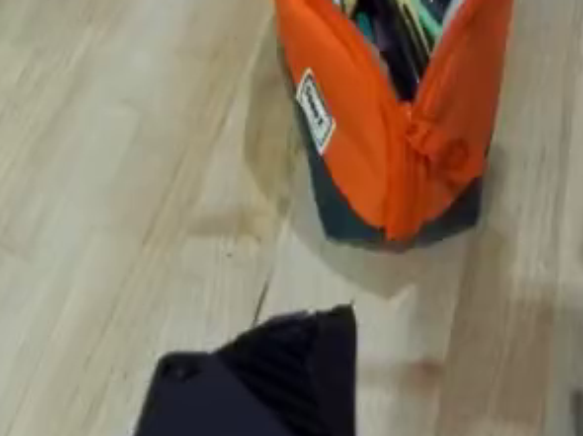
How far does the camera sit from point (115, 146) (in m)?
0.396

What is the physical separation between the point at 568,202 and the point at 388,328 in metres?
0.114

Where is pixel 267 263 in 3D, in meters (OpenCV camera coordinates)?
(-0.011, 0.022, 0.351)

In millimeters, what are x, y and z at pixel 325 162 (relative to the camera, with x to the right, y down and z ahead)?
(17, -27, 359)

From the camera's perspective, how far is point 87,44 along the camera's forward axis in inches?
17.13

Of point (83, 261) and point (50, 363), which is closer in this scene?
point (50, 363)

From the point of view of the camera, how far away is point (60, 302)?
13.86 inches

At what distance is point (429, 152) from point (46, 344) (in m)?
0.196

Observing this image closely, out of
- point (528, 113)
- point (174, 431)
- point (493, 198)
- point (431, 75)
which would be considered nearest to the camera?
point (174, 431)

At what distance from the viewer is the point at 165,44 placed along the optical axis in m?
0.430

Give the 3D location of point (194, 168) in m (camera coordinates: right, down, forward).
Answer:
(-0.050, -0.025, 0.384)

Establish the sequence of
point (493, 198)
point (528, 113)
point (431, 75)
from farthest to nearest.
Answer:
point (528, 113) > point (493, 198) > point (431, 75)

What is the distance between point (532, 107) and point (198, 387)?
293 millimetres

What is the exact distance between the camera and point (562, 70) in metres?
0.395

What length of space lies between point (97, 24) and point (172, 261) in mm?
168

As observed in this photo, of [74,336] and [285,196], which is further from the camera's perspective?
[285,196]

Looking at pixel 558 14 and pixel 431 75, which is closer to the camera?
pixel 431 75

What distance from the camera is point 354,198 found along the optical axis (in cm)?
32.6

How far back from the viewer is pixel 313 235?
1.169 feet

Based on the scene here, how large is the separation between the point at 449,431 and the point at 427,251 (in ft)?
0.290

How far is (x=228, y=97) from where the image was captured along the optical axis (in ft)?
1.331

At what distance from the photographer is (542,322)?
322 millimetres

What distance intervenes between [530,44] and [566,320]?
6.65 inches
